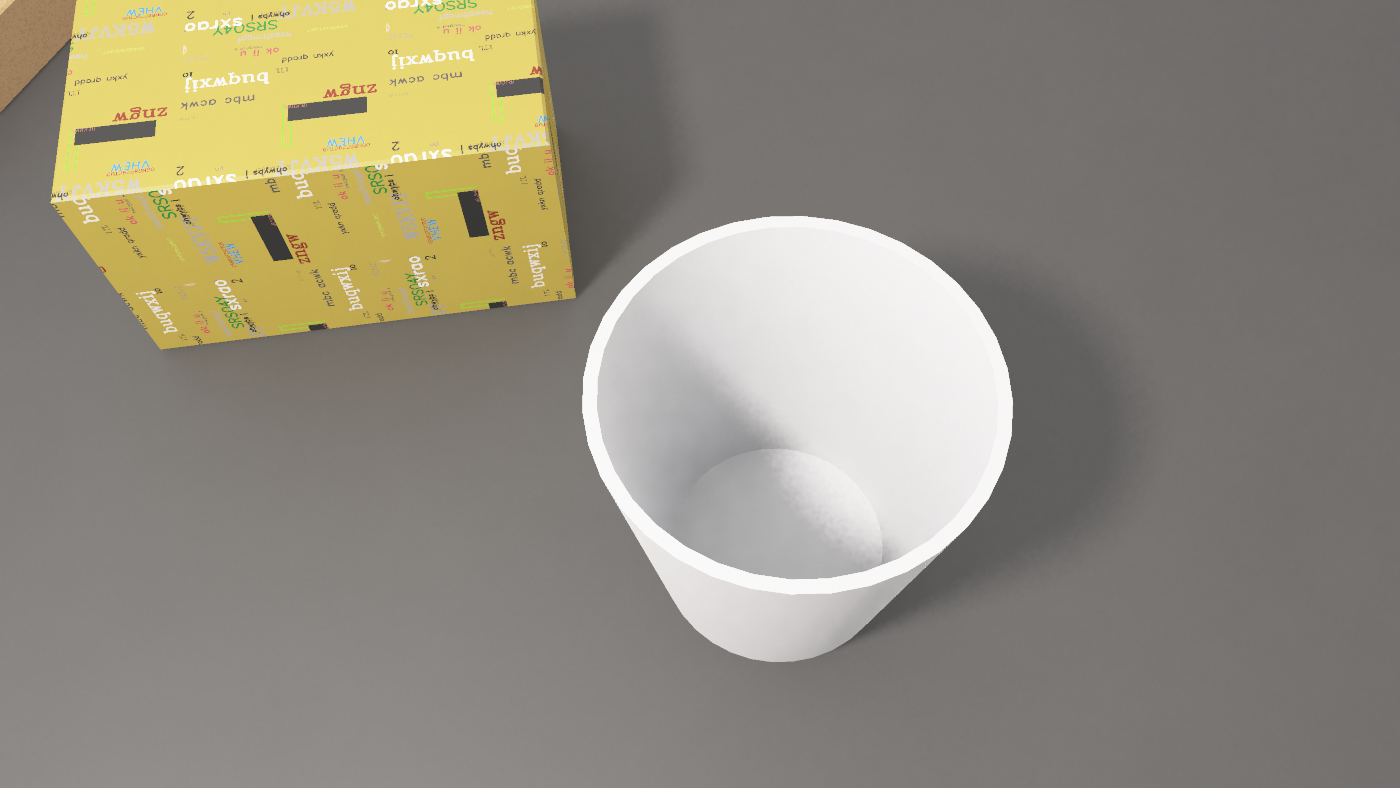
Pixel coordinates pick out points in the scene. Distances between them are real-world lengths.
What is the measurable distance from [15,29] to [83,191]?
0.138 m

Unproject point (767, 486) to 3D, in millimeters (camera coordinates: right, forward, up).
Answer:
(18, 343, -25)

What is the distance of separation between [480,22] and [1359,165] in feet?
0.906

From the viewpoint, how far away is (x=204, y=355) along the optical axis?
1.207 feet

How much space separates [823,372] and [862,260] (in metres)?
0.043

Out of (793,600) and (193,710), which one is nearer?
(793,600)

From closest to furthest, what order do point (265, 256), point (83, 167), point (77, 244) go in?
1. point (83, 167)
2. point (265, 256)
3. point (77, 244)

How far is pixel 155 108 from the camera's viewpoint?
32.0 centimetres

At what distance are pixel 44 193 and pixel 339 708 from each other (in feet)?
0.654

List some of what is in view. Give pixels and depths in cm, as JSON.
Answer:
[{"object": "box", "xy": [311, 162], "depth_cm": 31.1}]

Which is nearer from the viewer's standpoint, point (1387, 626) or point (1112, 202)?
point (1387, 626)

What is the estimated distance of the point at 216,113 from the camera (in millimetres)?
319

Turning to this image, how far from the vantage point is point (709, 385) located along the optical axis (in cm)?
31.7

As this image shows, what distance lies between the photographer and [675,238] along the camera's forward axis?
387 mm

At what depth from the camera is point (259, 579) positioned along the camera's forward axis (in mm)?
335

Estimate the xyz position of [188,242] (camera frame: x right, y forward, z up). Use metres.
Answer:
(-0.133, 0.327, 0.039)

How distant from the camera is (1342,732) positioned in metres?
0.314

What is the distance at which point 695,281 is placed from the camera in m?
0.285
